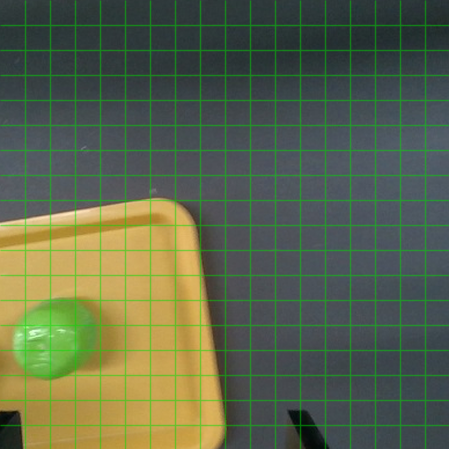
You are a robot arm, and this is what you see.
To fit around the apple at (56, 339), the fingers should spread 81 mm.
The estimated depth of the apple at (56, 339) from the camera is 402 mm.
